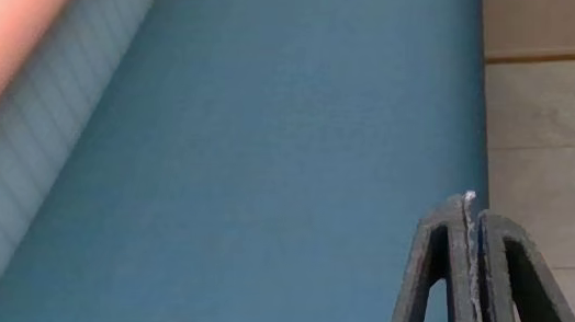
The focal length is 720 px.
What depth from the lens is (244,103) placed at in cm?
90.2

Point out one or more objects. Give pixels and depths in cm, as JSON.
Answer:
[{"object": "dark blue bench seat", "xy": [268, 180], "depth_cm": 77.7}]

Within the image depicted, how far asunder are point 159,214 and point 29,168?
16.2 cm

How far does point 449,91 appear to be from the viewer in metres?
0.83

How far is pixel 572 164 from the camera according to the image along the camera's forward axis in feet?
4.57

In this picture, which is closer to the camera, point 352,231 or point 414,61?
point 352,231

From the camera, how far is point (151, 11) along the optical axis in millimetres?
1148

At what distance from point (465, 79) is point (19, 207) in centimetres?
51.4

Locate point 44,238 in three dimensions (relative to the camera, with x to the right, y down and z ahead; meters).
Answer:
(-0.250, 0.084, 0.794)

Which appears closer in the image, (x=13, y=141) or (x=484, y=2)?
(x=13, y=141)

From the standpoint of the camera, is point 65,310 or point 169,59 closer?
point 65,310

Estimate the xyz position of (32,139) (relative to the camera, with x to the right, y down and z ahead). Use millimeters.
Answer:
(-275, -20, 852)

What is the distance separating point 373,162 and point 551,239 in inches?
25.70

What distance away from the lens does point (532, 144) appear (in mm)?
1461

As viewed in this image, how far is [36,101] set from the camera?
87.0 centimetres

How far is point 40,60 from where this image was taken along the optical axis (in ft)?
2.94

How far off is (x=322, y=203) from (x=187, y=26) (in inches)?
18.18

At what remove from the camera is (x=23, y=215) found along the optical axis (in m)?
0.81
